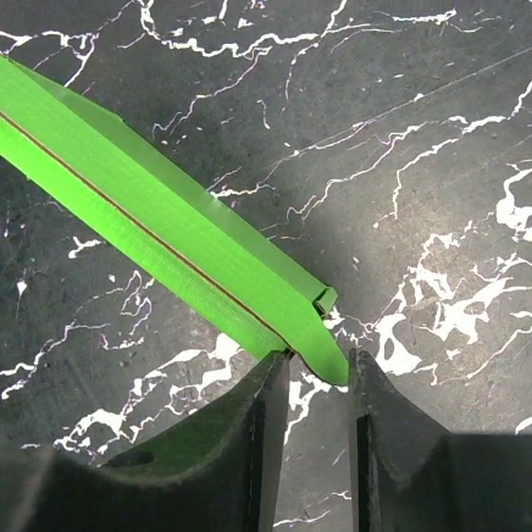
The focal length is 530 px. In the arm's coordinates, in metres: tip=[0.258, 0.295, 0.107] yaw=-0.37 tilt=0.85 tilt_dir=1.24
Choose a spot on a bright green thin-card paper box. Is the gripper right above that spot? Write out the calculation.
Bright green thin-card paper box: pixel (59, 137)
Where the gripper would land: (315, 359)
Offset right in the image: about -0.068 m
Offset up in the image: about 0.062 m
Image right, in the arm's axes = (cos(yaw), sin(yaw)) = (cos(-0.37), sin(-0.37)) = (0.932, -0.362)
Image up, in the arm's axes = (-sin(yaw), cos(yaw)) = (0.362, 0.932)
Move = offset right * image right + offset up * image up = -0.068 * (0.932, -0.362) + 0.062 * (0.362, 0.932) = (-0.041, 0.082) m
Target = tip + move = (0.258, 0.295) + (-0.041, 0.082) = (0.217, 0.377) m
Length of the move = sqrt((-0.041)^2 + 0.082^2) = 0.092 m
Lined up (within 0.02 m)? 0.092 >= 0.02, so no
